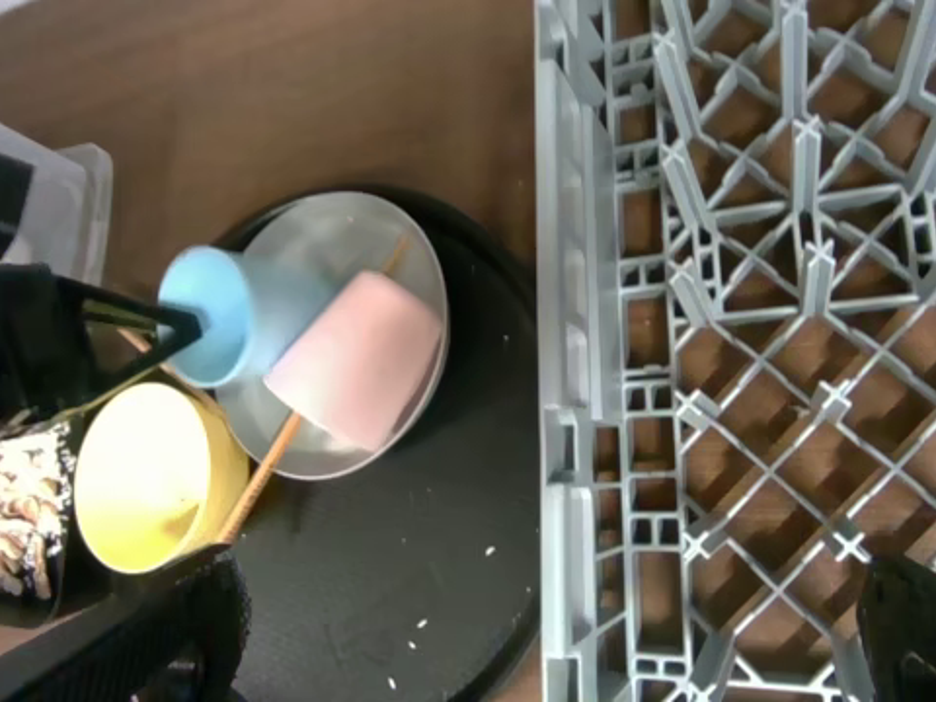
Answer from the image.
- Tell me how far into the scene the small yellow bowl at x=162, y=459 sits, measured from the camera. In cm, please.
- 43 centimeters
- For alignment with the small yellow bowl at x=162, y=459, is a rightward move of the end effector required? Write 1 for yes and 0 for no.
- 0
